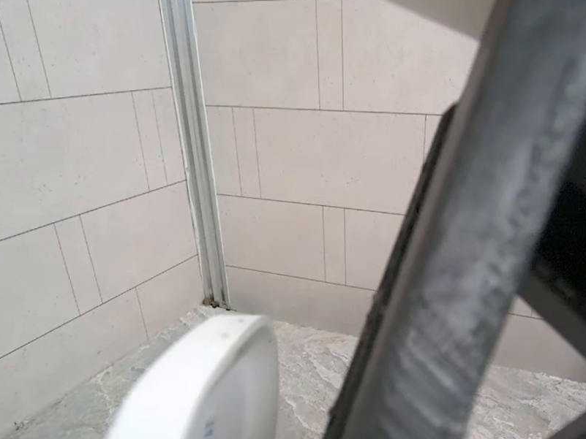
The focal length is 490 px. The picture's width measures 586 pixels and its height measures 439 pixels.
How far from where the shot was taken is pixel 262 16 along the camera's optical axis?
74.6 centimetres

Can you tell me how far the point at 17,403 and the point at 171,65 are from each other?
19.15 inches

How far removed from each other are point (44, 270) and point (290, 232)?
0.346 metres

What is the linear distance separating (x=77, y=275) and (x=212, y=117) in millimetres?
303

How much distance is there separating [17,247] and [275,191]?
1.159 ft

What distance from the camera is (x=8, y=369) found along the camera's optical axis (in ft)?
2.078

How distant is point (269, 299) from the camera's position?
89.4cm

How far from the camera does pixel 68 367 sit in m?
0.700

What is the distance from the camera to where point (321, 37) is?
0.712 metres

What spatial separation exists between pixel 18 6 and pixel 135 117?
0.180 metres

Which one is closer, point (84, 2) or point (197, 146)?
point (84, 2)

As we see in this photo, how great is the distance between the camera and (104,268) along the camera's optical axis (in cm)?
74.0

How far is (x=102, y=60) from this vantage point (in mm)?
718

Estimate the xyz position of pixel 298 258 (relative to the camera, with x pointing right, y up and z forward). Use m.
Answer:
(0.014, -0.067, 0.836)

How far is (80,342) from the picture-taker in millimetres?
714

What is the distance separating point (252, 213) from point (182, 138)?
15.2 centimetres

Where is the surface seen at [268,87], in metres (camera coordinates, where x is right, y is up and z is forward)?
(-0.029, 0.174, 0.773)

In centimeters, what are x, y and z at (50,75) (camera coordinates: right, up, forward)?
(-27.5, 14.9, 66.0)

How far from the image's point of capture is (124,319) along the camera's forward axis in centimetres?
77.6

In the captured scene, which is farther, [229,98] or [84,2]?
[229,98]
